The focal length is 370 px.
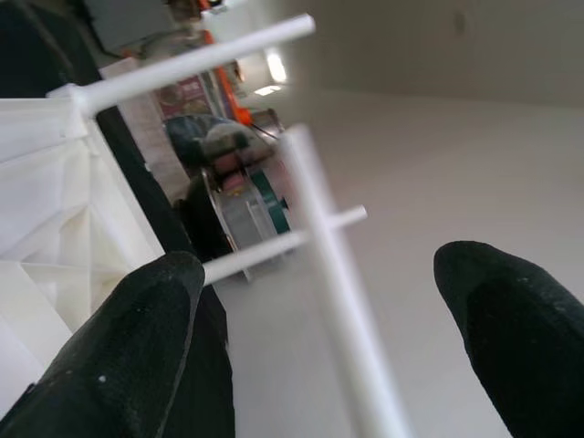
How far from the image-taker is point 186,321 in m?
0.082

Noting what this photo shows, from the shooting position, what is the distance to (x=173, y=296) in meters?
0.078

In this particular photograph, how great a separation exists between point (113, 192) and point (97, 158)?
46 mm

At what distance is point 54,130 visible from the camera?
382 millimetres

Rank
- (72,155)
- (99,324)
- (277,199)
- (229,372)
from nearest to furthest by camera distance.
(99,324) < (72,155) < (229,372) < (277,199)

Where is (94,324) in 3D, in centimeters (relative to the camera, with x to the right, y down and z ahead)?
(-3.5, 1.9, 6.5)

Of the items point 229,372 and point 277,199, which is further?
point 277,199

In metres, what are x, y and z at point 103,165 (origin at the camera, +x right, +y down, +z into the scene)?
(-0.242, -0.066, 0.467)

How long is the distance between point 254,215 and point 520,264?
107.0cm

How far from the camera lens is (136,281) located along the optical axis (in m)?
0.076

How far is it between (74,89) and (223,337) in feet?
2.009

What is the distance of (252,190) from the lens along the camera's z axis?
110.6cm

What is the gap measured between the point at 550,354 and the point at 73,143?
46.5cm

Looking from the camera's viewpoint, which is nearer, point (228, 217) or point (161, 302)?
point (161, 302)

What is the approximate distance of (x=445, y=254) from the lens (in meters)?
0.096

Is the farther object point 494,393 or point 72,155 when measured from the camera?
point 72,155

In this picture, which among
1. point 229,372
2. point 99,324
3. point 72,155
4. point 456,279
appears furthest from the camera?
point 229,372

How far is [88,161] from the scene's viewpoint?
1.406 feet

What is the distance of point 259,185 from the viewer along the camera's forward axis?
1157mm

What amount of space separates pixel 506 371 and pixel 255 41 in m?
0.517

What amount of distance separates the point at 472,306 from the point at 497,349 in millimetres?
11

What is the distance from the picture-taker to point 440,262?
9.8 cm

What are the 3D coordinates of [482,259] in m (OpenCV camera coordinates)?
(0.041, 0.009, 0.083)
